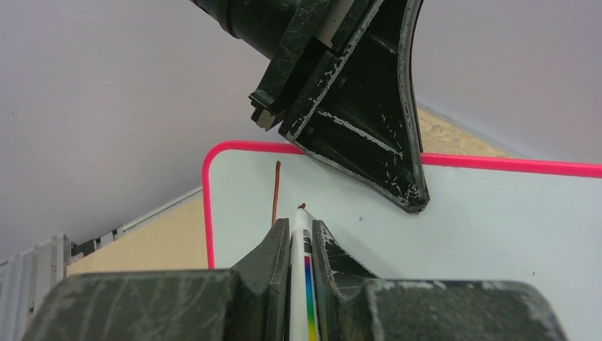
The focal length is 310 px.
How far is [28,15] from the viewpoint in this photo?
372mm

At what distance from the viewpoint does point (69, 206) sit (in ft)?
1.713

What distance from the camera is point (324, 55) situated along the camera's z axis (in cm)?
12.9

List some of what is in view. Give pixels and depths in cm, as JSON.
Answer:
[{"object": "marker", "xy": [301, 245], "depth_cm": 12.2}]

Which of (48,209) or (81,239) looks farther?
(81,239)

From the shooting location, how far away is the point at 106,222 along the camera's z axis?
57.4 centimetres

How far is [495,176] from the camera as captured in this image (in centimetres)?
15.7

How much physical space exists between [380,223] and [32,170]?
543 mm

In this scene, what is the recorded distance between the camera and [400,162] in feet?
0.506

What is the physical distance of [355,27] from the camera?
0.120 metres

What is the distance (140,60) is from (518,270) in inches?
20.54

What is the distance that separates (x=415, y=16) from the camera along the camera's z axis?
0.398 ft

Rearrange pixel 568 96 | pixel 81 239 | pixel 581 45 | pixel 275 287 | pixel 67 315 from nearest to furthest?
pixel 67 315 → pixel 275 287 → pixel 581 45 → pixel 568 96 → pixel 81 239

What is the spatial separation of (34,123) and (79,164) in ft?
0.280

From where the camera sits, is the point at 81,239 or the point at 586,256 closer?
the point at 586,256

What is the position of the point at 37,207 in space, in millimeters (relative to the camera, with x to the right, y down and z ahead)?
(-440, 54, 497)

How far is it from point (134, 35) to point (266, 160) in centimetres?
38.3

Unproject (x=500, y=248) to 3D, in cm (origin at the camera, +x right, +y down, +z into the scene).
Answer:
(10.2, 3.9, 16.1)
